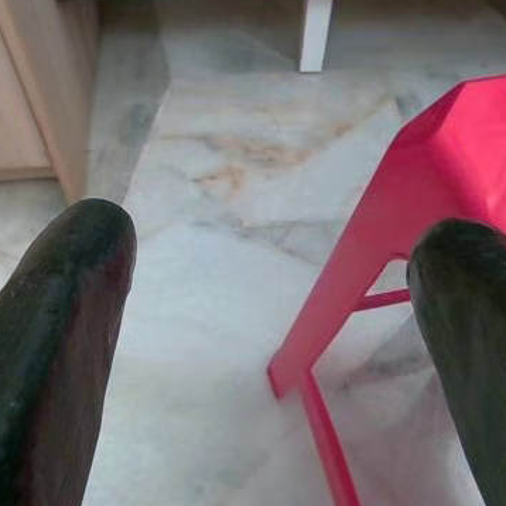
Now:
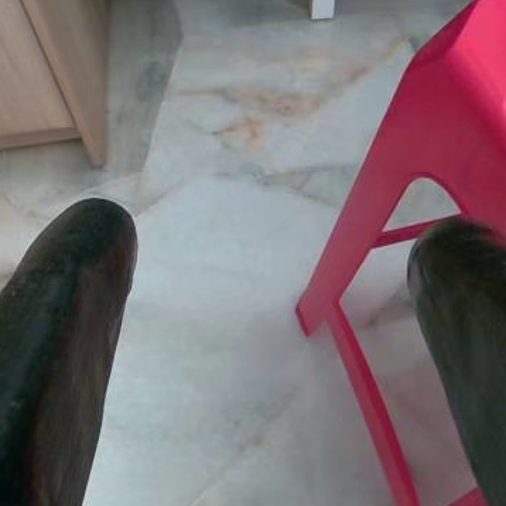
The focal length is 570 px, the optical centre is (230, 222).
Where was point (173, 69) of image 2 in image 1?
[157, 113]
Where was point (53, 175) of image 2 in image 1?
[25, 214]
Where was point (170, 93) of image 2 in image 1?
[153, 137]
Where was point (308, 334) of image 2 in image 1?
[279, 397]
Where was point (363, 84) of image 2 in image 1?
[348, 140]
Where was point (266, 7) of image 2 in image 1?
[255, 57]
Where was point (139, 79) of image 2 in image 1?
[123, 121]
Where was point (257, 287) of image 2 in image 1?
[229, 344]
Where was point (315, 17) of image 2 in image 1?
[304, 70]
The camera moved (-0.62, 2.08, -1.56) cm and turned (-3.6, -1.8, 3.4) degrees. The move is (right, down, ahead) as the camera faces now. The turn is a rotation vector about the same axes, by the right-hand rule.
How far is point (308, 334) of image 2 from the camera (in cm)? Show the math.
Match in image 1: (279, 397)
Lens distortion: small
Without the rotation = (279, 397) rotated by (3.6, 1.8, -3.4) degrees = (305, 355)
Disparity in y = 355 - 334 = 21 px
Pixels from centre = 355 - 222 = 133 px
Depth = (focal length * move down - pixels from centre * move ahead) / disparity = (570 * 2.08 - 133 * (-1.56)) / 21 = (1185.6 - (-207.48)) / 21 = 1393.08 / 21 = 66.3 cm
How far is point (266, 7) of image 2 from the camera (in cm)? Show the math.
Match in image 1: (255, 57)
Lens distortion: small
Without the rotation = (255, 57) rotated by (3.6, 1.8, -3.4) degrees = (263, 15)
Disparity in y = 15 - 7 = 8 px, too small to triangulate
Depth by eye: about 98.3 cm
